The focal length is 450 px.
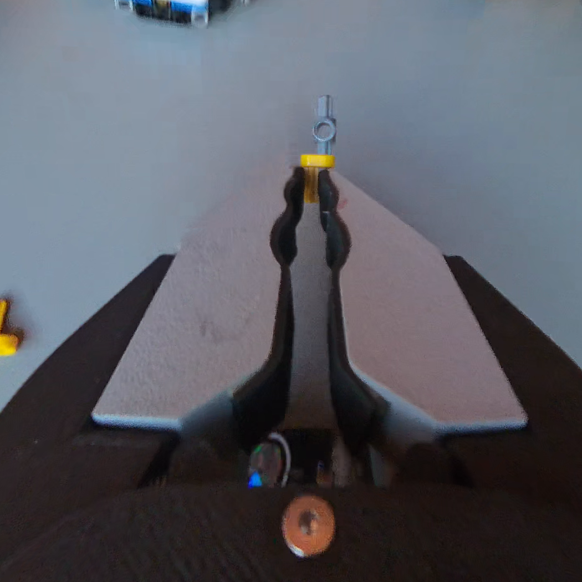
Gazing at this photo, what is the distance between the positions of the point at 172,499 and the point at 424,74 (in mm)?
217

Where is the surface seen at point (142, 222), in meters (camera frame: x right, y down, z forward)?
(-0.054, -0.028, 0.167)

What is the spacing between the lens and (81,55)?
0.580 feet

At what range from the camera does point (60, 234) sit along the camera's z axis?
161 mm

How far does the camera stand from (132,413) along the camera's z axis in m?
0.071

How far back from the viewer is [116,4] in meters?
0.178

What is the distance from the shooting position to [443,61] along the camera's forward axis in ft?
0.696

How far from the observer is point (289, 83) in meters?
0.192

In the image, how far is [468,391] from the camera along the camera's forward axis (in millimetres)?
71

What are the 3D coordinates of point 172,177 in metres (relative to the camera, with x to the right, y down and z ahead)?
(-0.046, -0.046, 0.173)

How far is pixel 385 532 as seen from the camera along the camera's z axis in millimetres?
54

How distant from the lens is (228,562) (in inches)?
2.10

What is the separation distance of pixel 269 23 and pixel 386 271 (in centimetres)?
16.9

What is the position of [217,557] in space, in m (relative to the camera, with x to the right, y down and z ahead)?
(-0.007, 0.027, 0.054)
